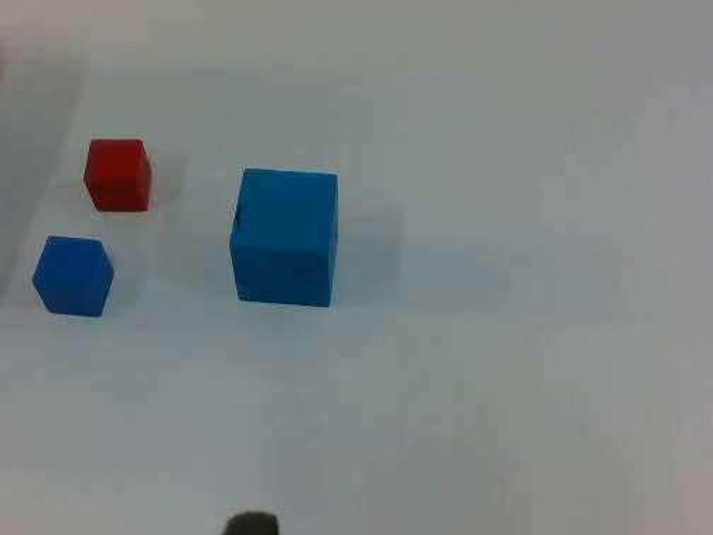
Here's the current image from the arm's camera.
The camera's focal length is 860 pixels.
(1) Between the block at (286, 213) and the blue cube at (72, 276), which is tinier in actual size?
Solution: The blue cube.
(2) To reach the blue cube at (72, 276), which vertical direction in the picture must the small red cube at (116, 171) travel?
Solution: Down.
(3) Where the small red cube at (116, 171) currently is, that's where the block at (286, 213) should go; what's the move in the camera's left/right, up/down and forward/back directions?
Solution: Left 9.5 centimetres, up 3.0 centimetres and forward 5.2 centimetres.
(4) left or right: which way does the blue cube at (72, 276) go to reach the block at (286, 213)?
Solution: Right.
